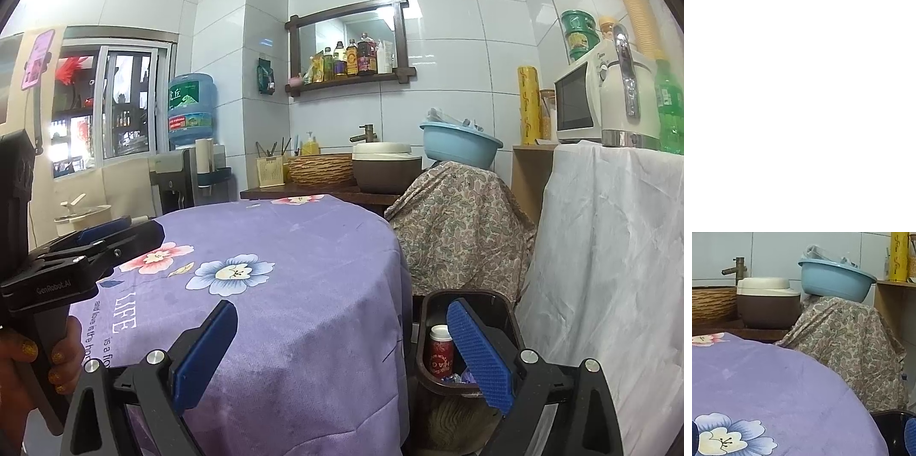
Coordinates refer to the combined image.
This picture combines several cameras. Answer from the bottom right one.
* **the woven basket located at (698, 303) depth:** 925 mm.
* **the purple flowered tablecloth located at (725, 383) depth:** 445 mm.
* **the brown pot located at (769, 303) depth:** 891 mm.
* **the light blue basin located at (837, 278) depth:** 982 mm.
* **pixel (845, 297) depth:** 1013 mm.
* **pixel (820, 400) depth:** 404 mm.
